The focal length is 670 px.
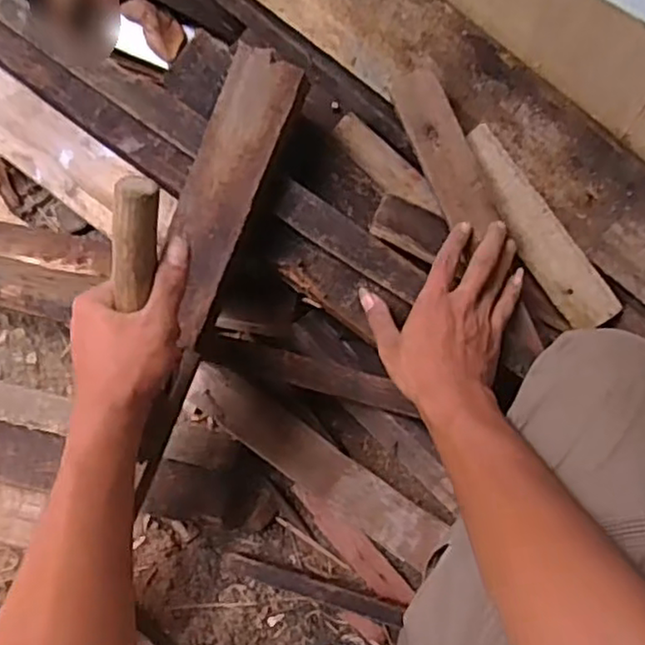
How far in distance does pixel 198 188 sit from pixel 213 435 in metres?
0.256

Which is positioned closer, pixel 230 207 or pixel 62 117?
pixel 230 207

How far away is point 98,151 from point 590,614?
22.23 inches

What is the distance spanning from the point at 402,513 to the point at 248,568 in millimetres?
170

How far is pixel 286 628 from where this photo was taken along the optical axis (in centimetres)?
72.2

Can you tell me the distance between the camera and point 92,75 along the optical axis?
2.068 feet

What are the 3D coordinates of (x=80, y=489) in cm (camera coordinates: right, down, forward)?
(-13.6, 9.5, 38.4)

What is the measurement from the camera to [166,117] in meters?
0.620

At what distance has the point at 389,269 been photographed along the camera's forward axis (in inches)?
22.93

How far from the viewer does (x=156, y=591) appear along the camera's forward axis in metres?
0.718

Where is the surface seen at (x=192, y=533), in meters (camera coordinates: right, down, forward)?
(-0.144, 0.236, 0.740)

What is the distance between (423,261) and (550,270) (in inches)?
4.70

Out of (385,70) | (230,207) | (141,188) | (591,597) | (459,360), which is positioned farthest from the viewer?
(385,70)

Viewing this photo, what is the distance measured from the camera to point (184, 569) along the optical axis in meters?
0.727

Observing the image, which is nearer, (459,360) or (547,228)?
(459,360)

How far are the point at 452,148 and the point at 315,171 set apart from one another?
0.132m

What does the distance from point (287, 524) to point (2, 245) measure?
1.320 ft

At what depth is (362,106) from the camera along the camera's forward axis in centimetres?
65.1

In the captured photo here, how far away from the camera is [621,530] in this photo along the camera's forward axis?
15.55 inches

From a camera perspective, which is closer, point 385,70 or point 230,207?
point 230,207

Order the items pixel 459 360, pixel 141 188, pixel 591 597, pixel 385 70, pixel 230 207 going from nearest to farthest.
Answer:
pixel 591 597
pixel 141 188
pixel 459 360
pixel 230 207
pixel 385 70

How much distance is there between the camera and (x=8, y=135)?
652mm

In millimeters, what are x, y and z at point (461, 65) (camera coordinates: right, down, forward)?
(122, -222, 594)
